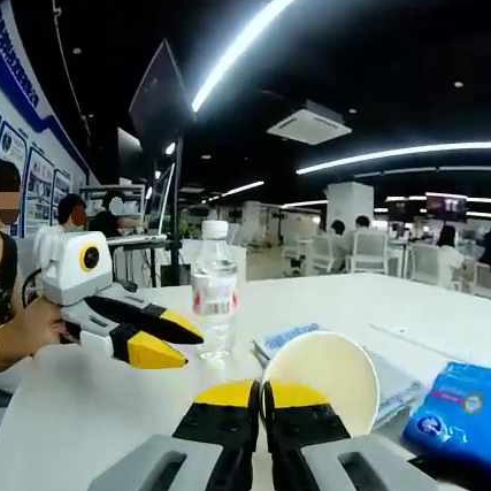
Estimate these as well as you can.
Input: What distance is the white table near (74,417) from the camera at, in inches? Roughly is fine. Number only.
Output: 6
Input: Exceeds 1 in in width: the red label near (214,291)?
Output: Yes.
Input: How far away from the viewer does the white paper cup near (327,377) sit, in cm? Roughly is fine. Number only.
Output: 13
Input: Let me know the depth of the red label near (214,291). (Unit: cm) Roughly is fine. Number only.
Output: 28
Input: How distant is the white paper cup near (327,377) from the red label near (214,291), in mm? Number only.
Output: 180
